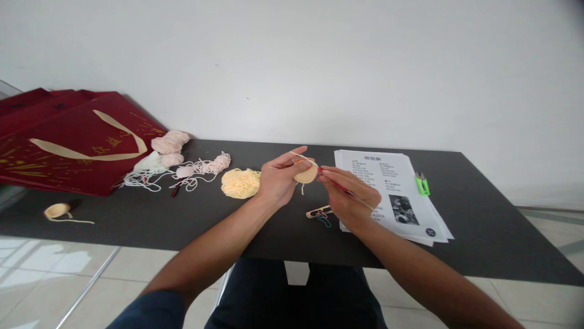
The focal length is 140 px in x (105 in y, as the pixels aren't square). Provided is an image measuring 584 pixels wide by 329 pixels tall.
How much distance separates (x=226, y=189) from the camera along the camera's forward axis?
330mm

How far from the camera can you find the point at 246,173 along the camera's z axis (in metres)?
0.37

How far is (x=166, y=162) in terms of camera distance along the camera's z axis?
39.7cm

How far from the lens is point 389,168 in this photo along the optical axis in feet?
1.37

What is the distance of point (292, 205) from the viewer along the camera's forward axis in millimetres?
375

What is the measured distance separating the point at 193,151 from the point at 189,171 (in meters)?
0.15

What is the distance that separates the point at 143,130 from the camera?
1.391 ft

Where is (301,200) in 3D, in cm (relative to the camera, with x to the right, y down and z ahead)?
(3.5, 13.2, 37.3)

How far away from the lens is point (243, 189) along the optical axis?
327mm

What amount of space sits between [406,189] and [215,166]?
0.53m

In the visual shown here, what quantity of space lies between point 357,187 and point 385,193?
225 millimetres

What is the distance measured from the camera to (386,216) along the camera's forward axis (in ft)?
1.07

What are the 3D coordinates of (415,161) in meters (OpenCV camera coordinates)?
(0.430, -0.008, 0.477)

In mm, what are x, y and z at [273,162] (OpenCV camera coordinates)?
(-28, -2, 258)

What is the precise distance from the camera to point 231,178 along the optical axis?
34.1cm

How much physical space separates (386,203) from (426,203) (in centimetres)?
10.2

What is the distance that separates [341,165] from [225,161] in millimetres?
345
